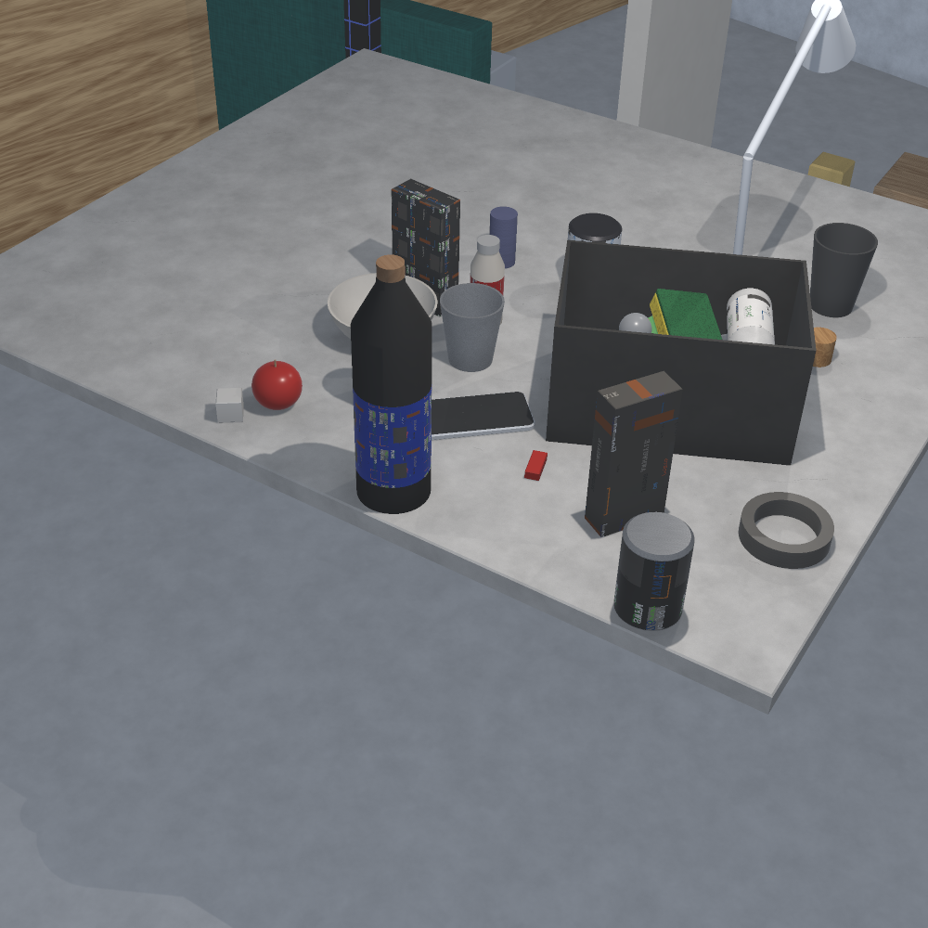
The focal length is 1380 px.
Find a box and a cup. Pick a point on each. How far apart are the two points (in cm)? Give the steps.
Box: pixel (631, 451), depth ~ 151.4 cm
Cup: pixel (839, 266), depth ~ 188.2 cm
Offset across the image ~ 41.4 cm
Depth offset = 188.2 - 151.4 = 36.8 cm
Distance = sqrt(offset across the image**2 + depth offset**2) = sqrt(41.4**2 + 36.8**2) = 55.4 cm
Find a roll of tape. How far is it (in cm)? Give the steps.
Pixel: (782, 550)
Edge pixels: (741, 519), (831, 541)
Apparent size = sqrt((831 - 741)**2 + (541 - 519)**2) = 93 px
True size ~ 10.2 cm
Depth = focal length * true size / apparent size = 1380 * 10.2 / 93 = 151.4 cm
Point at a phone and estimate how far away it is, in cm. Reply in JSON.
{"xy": [481, 415], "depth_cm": 173.9}
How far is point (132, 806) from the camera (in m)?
2.28
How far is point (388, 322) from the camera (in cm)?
145.0
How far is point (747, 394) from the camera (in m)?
1.63
